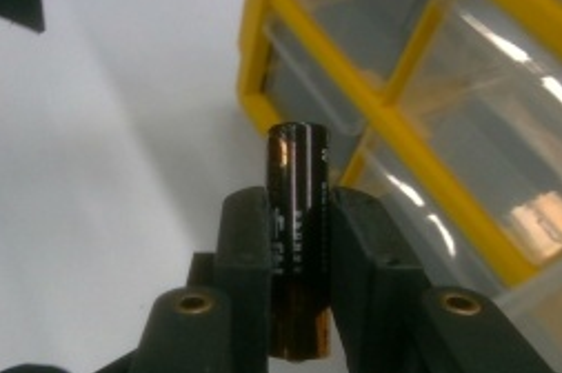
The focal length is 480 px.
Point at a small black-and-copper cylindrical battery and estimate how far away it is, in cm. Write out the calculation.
Position in the image: (296, 152)
Edges: (297, 123), (297, 360)
Apparent span = 360 − 123 = 237 px
True span ≈ 4.4 cm
Distance from the camera = focal length × true span / apparent span = 480 × 4.4 / 237 = 8.9 cm
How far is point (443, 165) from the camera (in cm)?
25.0
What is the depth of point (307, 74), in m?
0.32
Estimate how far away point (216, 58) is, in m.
0.46
